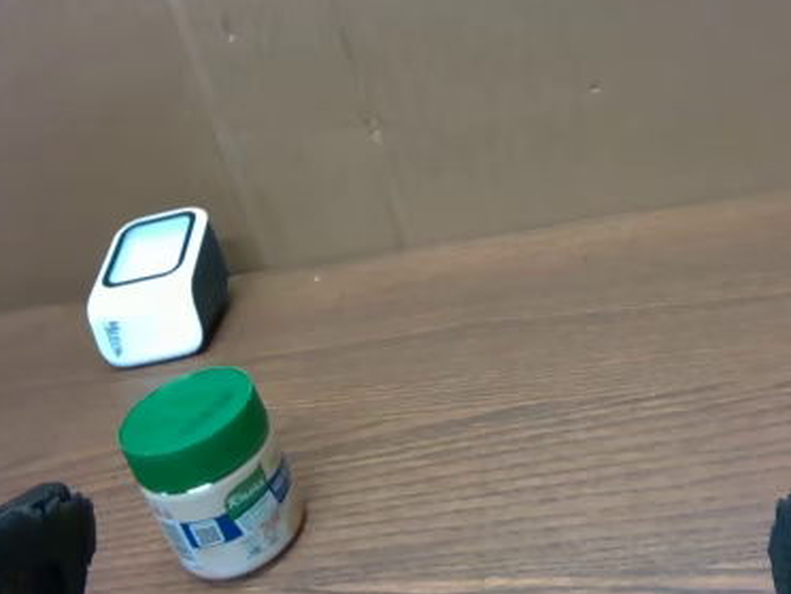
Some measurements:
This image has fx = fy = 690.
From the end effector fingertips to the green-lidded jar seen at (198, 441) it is 0.237 meters.
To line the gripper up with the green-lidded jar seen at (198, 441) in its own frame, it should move 0.109 meters left and 0.123 meters down.
